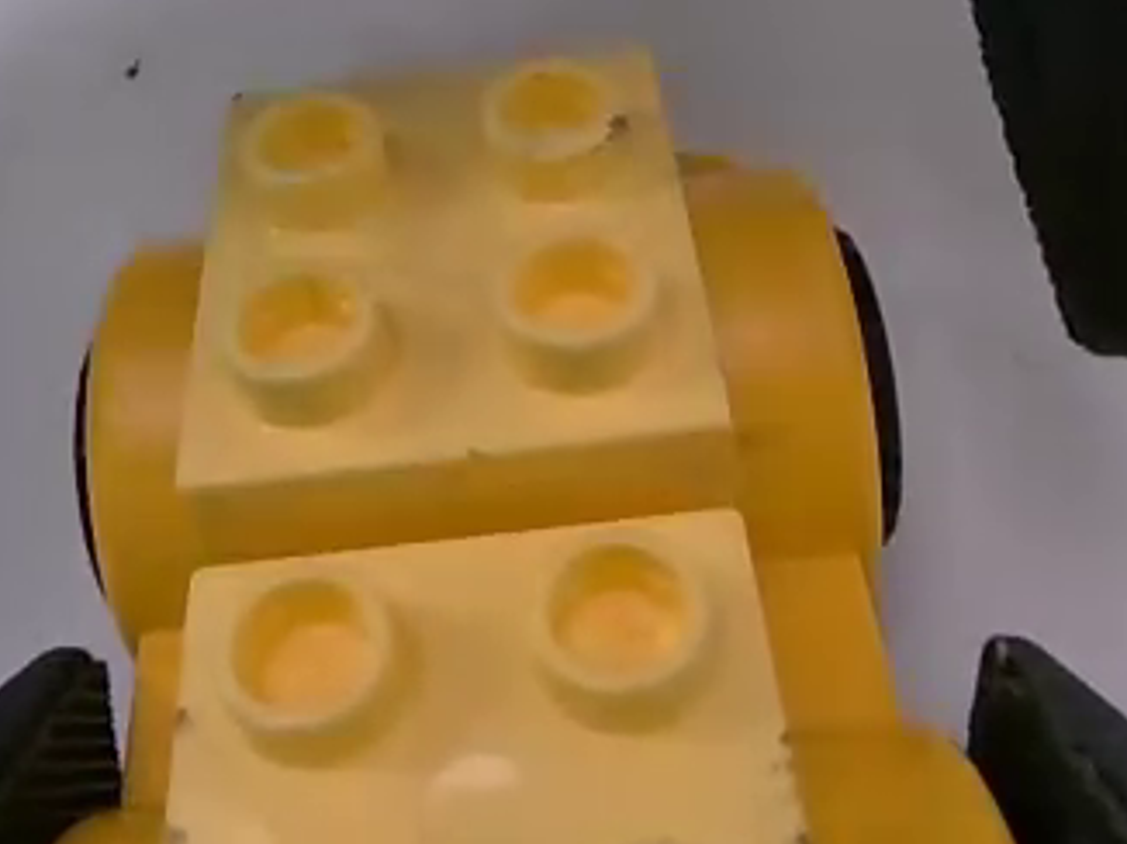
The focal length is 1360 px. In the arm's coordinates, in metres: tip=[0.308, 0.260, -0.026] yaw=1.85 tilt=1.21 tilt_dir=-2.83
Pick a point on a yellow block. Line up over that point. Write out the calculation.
Yellow block: at (489, 797)
Spot straight below the gripper: (536, 724)
Error right in the image ≈ 0.000 m
Error up in the image ≈ -0.015 m
Image right, in the arm's axes = (cos(yaw), sin(yaw)) = (cos(1.85), sin(1.85)) = (-0.276, 0.961)
Image up, in the arm's axes = (-sin(yaw), cos(yaw)) = (-0.961, -0.276)
Move = error right · image right + error up · image up = 0.000 · (-0.276, 0.961) + (-0.015) · (-0.961, -0.276) = (0.014, 0.004) m
Goal = tip + move = (0.308, 0.260) + (0.014, 0.004) = (0.322, 0.264) m
Length of the move = √(0.014² + 0.004²) = 0.015 m
Lined up already (within 0.02 m)? 0.015 < 0.02, so yes
